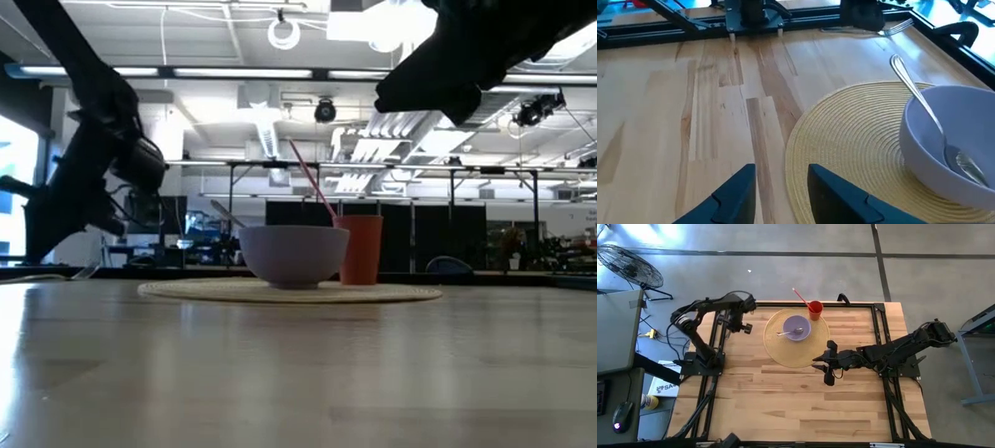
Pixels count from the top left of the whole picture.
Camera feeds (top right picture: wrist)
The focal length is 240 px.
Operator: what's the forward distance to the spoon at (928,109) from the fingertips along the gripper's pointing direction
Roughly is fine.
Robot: 7in
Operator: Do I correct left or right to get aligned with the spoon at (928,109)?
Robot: Right
